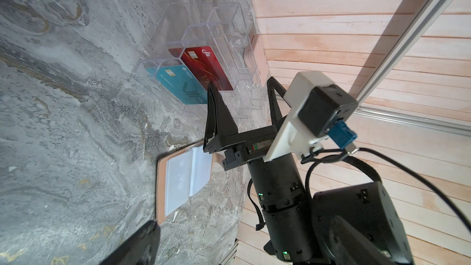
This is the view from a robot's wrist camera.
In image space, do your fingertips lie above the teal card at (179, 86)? No.
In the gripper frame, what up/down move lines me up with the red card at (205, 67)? The TCP, moving up or down in the tool frame to center on the red card at (205, 67), needs to go 52 mm up.
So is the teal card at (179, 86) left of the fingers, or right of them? In the photo, the teal card at (179, 86) is found to the left of the gripper.
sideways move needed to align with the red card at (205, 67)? The arm's lateral step to align the jaws with the red card at (205, 67) is 48 mm to the left.
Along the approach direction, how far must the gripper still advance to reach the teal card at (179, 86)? The gripper's remaining advance to be level with the teal card at (179, 86) is 173 mm.
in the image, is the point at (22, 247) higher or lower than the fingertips The point at (22, 247) is lower in the image.
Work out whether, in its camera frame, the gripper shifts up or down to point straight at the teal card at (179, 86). To face the teal card at (179, 86) head-on, the arm should shift in its camera frame up.
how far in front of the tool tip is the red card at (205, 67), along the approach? Measured along the approach axis, the fingertips are short of the red card at (205, 67) by 163 mm.
